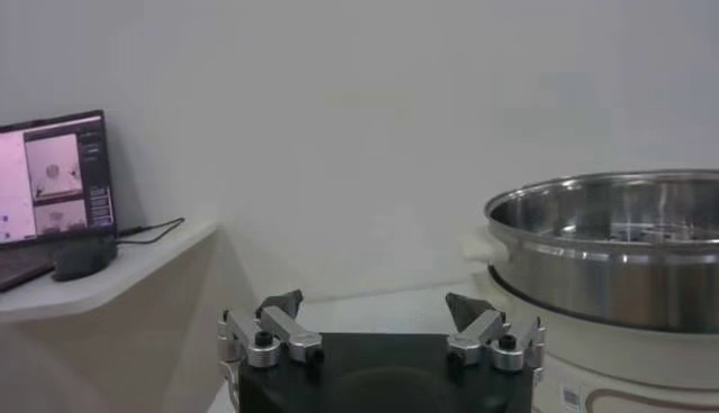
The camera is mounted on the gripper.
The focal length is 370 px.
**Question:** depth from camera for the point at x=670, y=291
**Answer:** 28.6 centimetres.

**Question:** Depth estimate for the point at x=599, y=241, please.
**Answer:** 30.1 centimetres.

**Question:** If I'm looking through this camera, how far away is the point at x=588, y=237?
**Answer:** 51.7 centimetres.

